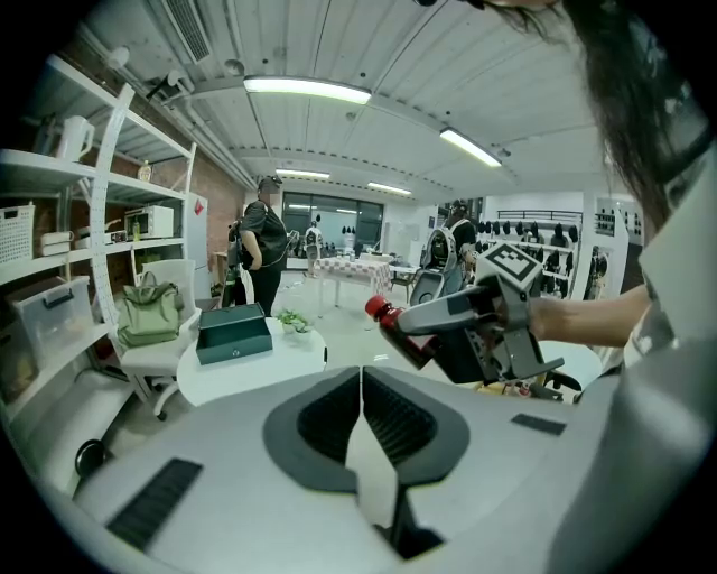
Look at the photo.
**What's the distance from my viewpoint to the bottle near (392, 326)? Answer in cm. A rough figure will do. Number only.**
18

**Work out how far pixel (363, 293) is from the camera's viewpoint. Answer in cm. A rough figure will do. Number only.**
330

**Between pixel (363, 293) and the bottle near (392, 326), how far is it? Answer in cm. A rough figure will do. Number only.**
312

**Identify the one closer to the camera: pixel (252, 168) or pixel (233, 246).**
pixel (233, 246)

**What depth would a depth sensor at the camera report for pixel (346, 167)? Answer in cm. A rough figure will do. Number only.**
323

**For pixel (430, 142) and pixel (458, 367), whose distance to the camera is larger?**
pixel (430, 142)

